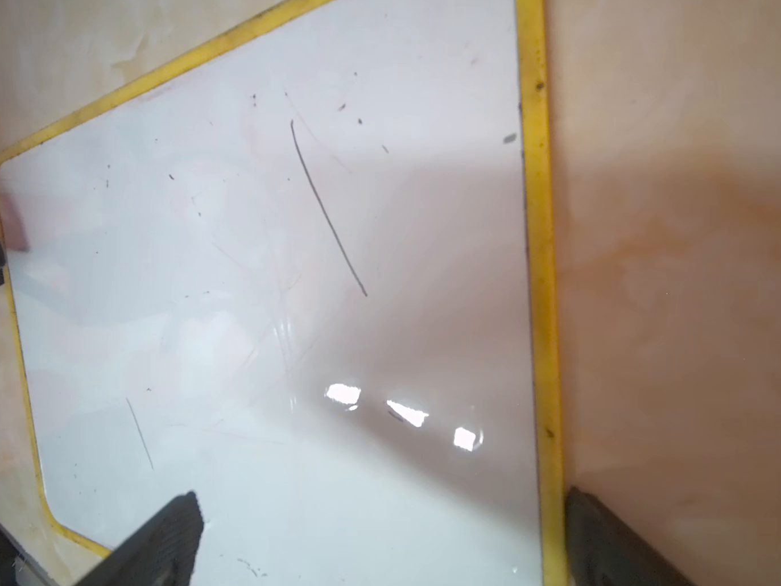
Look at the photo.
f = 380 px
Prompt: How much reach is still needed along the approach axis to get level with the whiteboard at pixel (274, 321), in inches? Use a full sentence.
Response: In the pointing direction, the distance still to close between the jaws and the whiteboard at pixel (274, 321) is 2.2 in.

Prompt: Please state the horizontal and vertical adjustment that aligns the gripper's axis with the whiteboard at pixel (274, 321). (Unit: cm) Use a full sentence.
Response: The sideways and vertical offset from the gripper's axis to the whiteboard at pixel (274, 321) is 3.6 cm to the left and 2.3 cm up.

